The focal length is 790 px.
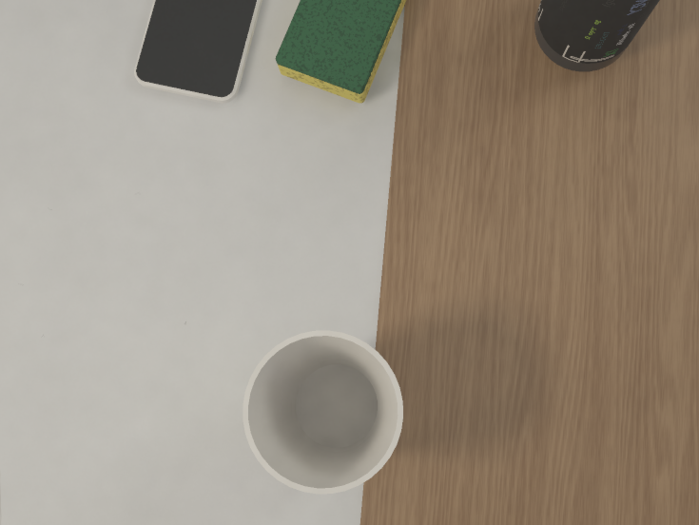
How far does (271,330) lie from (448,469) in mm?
152

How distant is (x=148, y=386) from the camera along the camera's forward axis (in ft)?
1.80

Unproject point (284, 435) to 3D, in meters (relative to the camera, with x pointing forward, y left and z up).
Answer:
(0.489, 0.040, -0.107)

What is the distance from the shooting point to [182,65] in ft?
1.88

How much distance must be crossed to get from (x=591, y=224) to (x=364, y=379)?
0.620ft

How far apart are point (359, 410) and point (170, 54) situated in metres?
0.29

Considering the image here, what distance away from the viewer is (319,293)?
0.55 m

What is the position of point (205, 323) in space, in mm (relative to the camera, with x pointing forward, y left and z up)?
(553, 100, -43)

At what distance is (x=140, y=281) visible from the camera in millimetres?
560

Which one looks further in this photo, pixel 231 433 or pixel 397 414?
pixel 231 433

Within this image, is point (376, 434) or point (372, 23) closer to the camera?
point (376, 434)

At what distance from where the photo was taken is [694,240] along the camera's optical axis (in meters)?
0.54

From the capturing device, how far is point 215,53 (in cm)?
57.4

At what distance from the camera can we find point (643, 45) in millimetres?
565

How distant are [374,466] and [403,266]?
0.543ft

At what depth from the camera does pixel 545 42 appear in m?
0.56
